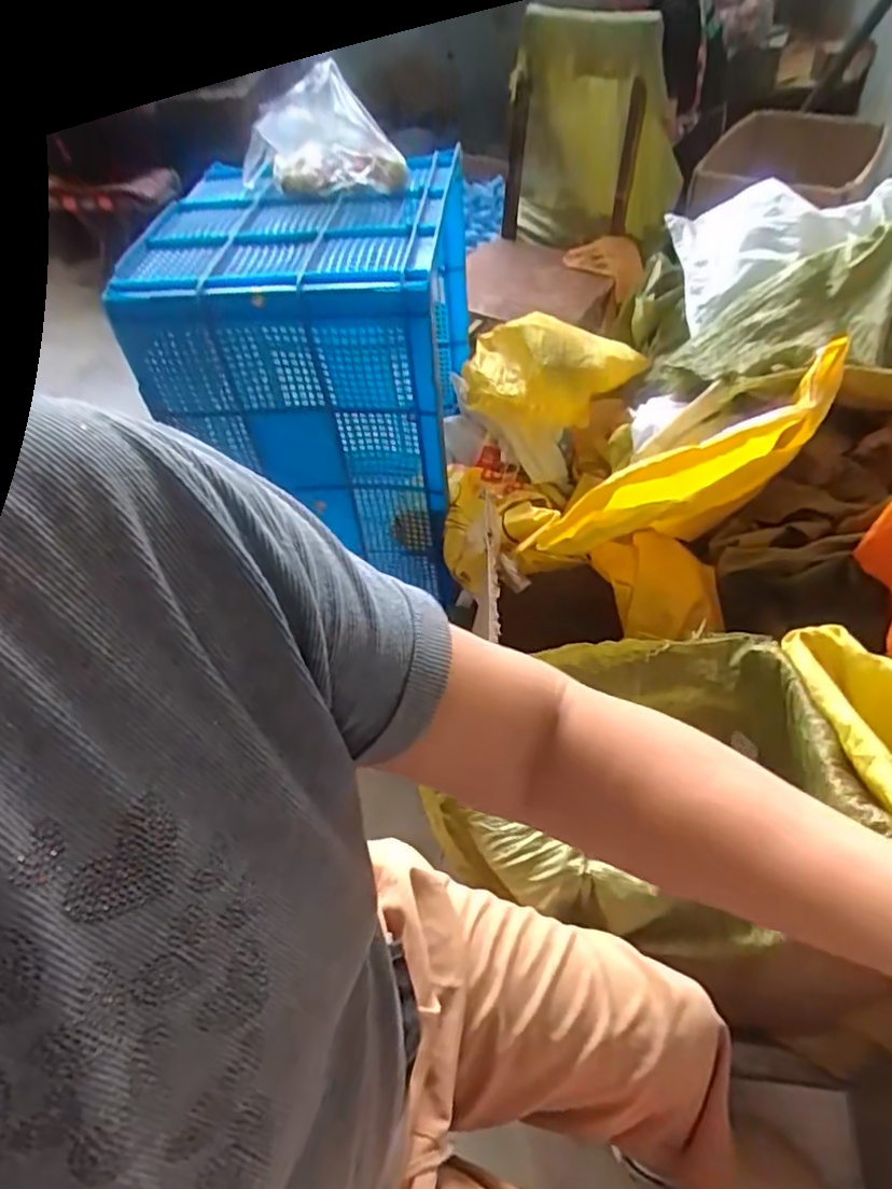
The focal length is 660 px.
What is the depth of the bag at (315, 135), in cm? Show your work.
Edge pixels: (243, 167), (407, 167)
True size ≈ 26.6 cm
Size in the image = 407 - 243 = 164 px
Distance = focal length × true size / size in the image = 660 × 26.6 / 164 = 107.0 cm
